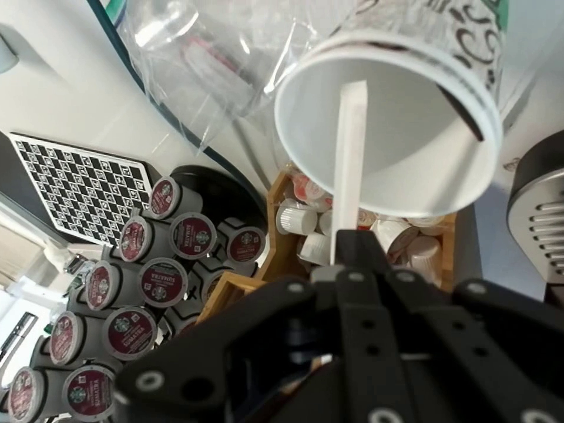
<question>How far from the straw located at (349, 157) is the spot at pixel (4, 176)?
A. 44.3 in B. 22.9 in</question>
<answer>A. 44.3 in</answer>
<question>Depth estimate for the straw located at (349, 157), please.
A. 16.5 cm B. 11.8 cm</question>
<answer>A. 16.5 cm</answer>
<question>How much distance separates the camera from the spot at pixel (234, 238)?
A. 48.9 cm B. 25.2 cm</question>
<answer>A. 48.9 cm</answer>
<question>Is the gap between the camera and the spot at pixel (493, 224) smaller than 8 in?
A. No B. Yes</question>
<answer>A. No</answer>
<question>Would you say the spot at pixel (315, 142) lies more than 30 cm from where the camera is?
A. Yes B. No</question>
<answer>B. No</answer>
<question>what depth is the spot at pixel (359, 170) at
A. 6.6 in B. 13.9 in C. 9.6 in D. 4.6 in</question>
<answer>A. 6.6 in</answer>
